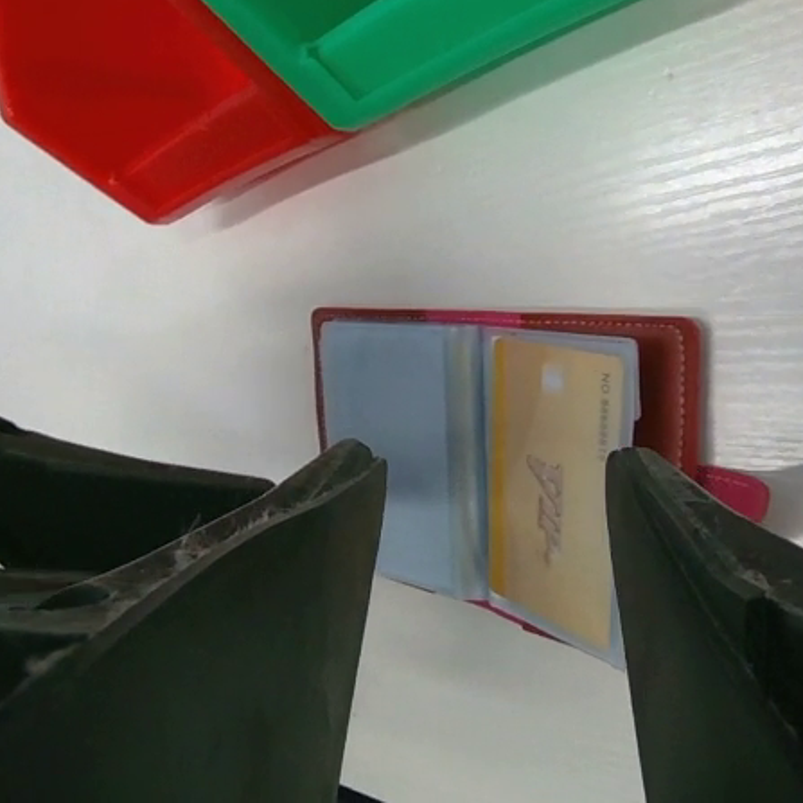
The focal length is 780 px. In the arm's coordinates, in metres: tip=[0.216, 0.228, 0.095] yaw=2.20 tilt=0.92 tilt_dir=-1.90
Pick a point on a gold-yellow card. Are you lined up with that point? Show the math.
Gold-yellow card: at (555, 399)
Where the gripper would land if lowered straight down: (677, 396)
Offset right in the image: about -0.036 m
Offset up in the image: about -0.005 m
Image right, in the arm's axes = (cos(yaw), sin(yaw)) = (cos(2.20), sin(2.20)) = (-0.589, 0.808)
Image up, in the arm's axes = (-sin(yaw), cos(yaw)) = (-0.808, -0.589)
Move = offset right * image right + offset up * image up = -0.036 * (-0.589, 0.808) + (-0.005) * (-0.808, -0.589) = (0.025, -0.026) m
Target = tip + move = (0.216, 0.228) + (0.025, -0.026) = (0.241, 0.202) m
Distance to move = sqrt(0.025^2 + (-0.026)^2) = 0.036 m
Lined up (within 0.02 m)? 0.036 >= 0.02, so no
